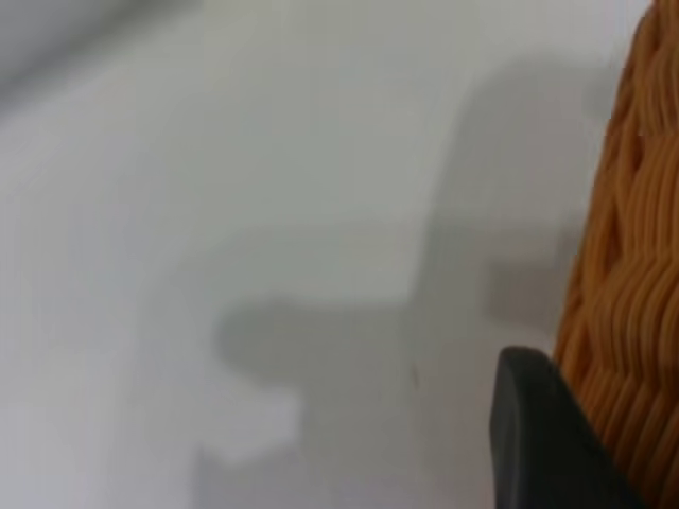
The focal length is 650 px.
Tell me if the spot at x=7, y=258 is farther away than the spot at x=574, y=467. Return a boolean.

true

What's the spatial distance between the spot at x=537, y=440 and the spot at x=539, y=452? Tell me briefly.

Roughly 0.3 cm.

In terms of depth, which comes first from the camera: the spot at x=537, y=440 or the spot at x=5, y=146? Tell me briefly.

The spot at x=537, y=440 is nearer the lens.

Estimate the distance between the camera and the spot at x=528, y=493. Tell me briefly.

8.5 cm.

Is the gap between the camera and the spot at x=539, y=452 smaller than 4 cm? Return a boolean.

false

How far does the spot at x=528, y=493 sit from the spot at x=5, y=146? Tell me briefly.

approx 27.9 cm

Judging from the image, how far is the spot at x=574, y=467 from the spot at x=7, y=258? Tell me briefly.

It comes to 26.0 cm.

